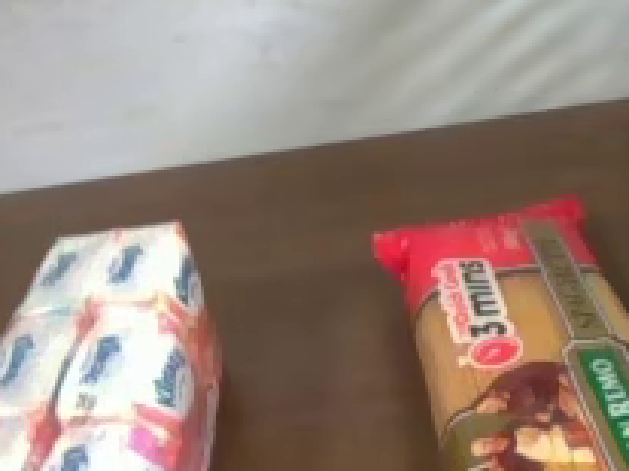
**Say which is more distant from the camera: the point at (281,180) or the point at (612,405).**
the point at (281,180)

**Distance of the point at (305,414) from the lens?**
40.5 centimeters

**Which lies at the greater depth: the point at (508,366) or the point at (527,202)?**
the point at (527,202)

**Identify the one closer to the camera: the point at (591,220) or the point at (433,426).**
the point at (433,426)

